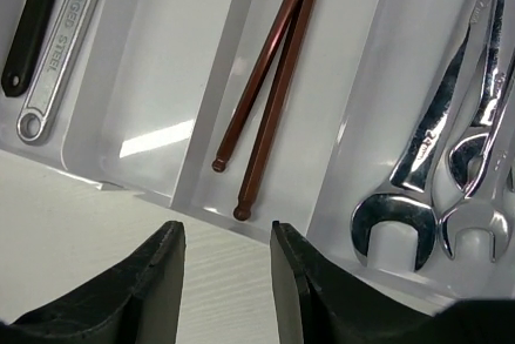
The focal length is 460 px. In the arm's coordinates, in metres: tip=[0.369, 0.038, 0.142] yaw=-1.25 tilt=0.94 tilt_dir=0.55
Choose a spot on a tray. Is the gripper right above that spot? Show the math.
Tray: pixel (189, 28)
Going straight down, the gripper lands at: (296, 213)
Offset right in the picture: about -0.069 m
Offset up in the picture: about 0.120 m
Picture right, in the arm's axes = (cos(yaw), sin(yaw)) = (cos(-1.25), sin(-1.25)) = (0.315, -0.949)
Picture up, in the arm's axes = (-sin(yaw), cos(yaw)) = (0.949, 0.315)
Move = offset right * picture right + offset up * picture up = -0.069 * (0.315, -0.949) + 0.120 * (0.949, 0.315) = (0.092, 0.103) m
Goal = tip + move = (0.369, 0.038) + (0.092, 0.103) = (0.461, 0.141) m
Length of the move = sqrt(0.092^2 + 0.103^2) = 0.138 m
Lined up (within 0.02 m)? 0.138 >= 0.02, so no
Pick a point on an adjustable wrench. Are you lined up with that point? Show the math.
Adjustable wrench: pixel (36, 17)
Going straight down, the gripper lands at: (296, 213)
Offset right in the picture: about -0.186 m
Offset up in the picture: about 0.140 m
Picture right, in the arm's axes = (cos(yaw), sin(yaw)) = (cos(-1.25), sin(-1.25)) = (0.315, -0.949)
Picture up, in the arm's axes = (-sin(yaw), cos(yaw)) = (0.949, 0.315)
Move = offset right * picture right + offset up * picture up = -0.186 * (0.315, -0.949) + 0.140 * (0.949, 0.315) = (0.074, 0.221) m
Goal = tip + move = (0.369, 0.038) + (0.074, 0.221) = (0.443, 0.259) m
Length of the move = sqrt(0.074^2 + 0.221^2) = 0.233 m
Lined up (within 0.02 m)? 0.233 >= 0.02, so no
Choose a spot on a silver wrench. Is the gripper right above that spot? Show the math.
Silver wrench: pixel (83, 11)
Going straight down, the gripper lands at: (296, 213)
Offset right in the picture: about -0.148 m
Offset up in the picture: about 0.141 m
Picture right, in the arm's axes = (cos(yaw), sin(yaw)) = (cos(-1.25), sin(-1.25)) = (0.315, -0.949)
Picture up, in the arm's axes = (-sin(yaw), cos(yaw)) = (0.949, 0.315)
Move = offset right * picture right + offset up * picture up = -0.148 * (0.315, -0.949) + 0.141 * (0.949, 0.315) = (0.087, 0.185) m
Goal = tip + move = (0.369, 0.038) + (0.087, 0.185) = (0.456, 0.223) m
Length of the move = sqrt(0.087^2 + 0.185^2) = 0.204 m
Lined up (within 0.02 m)? 0.204 >= 0.02, so no
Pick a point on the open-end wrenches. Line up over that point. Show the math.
Open-end wrenches: pixel (481, 112)
Going straight down, the gripper lands at: (296, 213)
Offset right in the picture: about 0.101 m
Offset up in the picture: about 0.055 m
Picture right, in the arm's axes = (cos(yaw), sin(yaw)) = (cos(-1.25), sin(-1.25)) = (0.315, -0.949)
Picture up, in the arm's axes = (-sin(yaw), cos(yaw)) = (0.949, 0.315)
Move = offset right * picture right + offset up * picture up = 0.101 * (0.315, -0.949) + 0.055 * (0.949, 0.315) = (0.084, -0.079) m
Goal = tip + move = (0.369, 0.038) + (0.084, -0.079) = (0.453, -0.041) m
Length of the move = sqrt(0.084^2 + (-0.079)^2) = 0.115 m
Lined up to begin with (within 0.02 m)? 0.115 >= 0.02, so no
